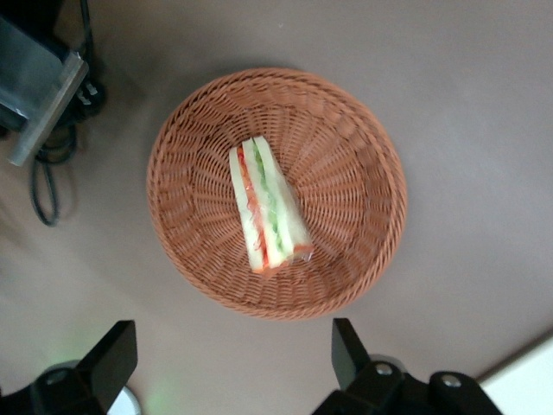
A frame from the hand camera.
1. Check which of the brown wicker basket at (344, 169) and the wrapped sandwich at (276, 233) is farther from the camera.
the brown wicker basket
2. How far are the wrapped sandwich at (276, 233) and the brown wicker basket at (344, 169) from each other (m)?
0.129 m
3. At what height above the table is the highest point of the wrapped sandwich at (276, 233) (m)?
0.132 m
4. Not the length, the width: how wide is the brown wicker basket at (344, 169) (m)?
0.291 m
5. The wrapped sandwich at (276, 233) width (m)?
0.059 m
